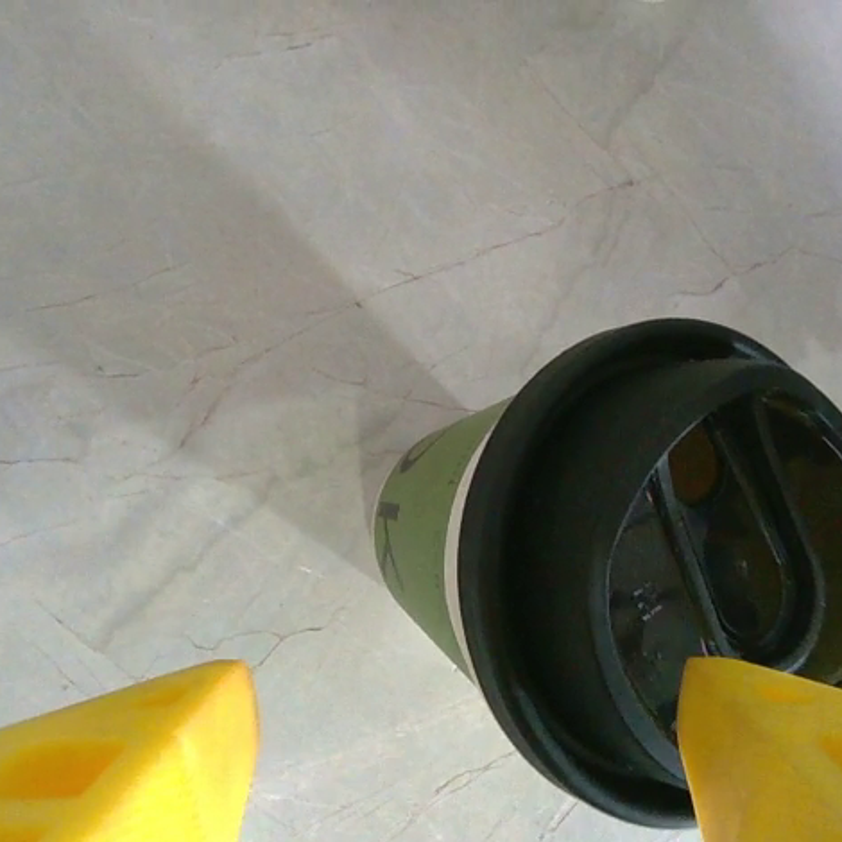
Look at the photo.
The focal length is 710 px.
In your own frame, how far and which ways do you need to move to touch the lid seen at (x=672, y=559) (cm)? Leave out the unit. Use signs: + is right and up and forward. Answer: +3.4, +0.3, +2.6
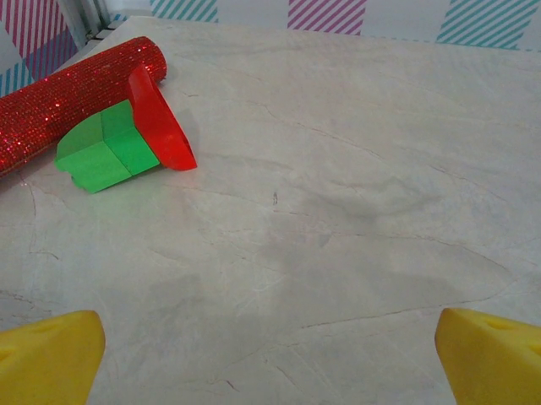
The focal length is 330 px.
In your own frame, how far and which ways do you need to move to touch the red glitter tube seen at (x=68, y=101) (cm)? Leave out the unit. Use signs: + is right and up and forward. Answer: -13.3, +3.7, +16.0
